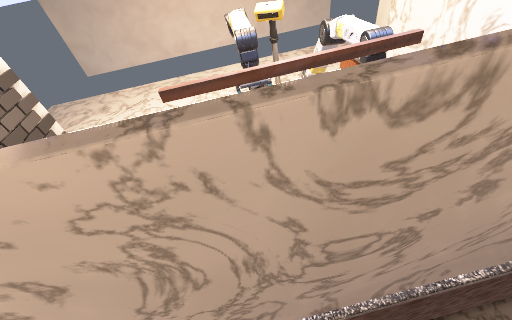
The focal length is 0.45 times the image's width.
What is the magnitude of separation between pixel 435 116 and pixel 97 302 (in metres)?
0.540

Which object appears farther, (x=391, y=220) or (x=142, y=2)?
(x=142, y=2)

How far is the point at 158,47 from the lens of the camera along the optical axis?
5.235 metres

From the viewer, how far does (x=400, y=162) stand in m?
0.298

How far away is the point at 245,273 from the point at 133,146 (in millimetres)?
312

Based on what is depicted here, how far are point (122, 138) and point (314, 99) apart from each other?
0.555 feet

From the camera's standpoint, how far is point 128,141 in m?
0.206

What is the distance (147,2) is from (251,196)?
18.953ft

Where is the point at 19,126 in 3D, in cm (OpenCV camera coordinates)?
(-221.5, -31.4, 225.8)

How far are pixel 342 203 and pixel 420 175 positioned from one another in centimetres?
11.0

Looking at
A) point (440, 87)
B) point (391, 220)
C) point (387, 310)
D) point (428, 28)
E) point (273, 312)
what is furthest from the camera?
point (428, 28)

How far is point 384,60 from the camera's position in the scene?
232 mm

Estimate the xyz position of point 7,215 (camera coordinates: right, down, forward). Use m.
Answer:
(-0.241, 0.054, 0.234)

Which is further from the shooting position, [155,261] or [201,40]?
[201,40]

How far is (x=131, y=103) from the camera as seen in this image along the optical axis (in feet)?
13.305

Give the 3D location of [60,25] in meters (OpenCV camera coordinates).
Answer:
(-3.777, -2.598, 4.658)

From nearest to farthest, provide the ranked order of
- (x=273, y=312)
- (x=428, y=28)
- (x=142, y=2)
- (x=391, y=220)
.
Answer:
1. (x=391, y=220)
2. (x=273, y=312)
3. (x=428, y=28)
4. (x=142, y=2)

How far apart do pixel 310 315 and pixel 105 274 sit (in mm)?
583

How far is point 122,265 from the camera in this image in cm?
33.0

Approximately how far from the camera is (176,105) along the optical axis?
3.767m

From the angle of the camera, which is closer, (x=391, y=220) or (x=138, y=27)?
(x=391, y=220)

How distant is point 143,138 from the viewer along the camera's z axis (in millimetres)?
207

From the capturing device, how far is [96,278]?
0.340m
